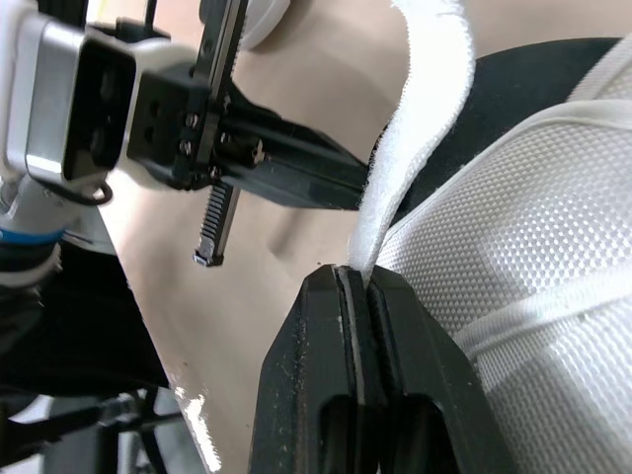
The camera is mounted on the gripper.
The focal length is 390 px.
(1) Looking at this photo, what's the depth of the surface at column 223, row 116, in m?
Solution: About 0.150 meters.
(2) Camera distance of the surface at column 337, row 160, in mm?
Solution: About 136 millimeters.
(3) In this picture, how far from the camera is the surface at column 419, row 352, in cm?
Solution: About 6.1 centimeters.
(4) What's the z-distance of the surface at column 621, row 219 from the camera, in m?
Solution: About 0.070 meters.
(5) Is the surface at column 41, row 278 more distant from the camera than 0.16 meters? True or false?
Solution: True.
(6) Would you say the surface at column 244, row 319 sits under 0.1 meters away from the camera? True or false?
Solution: False.
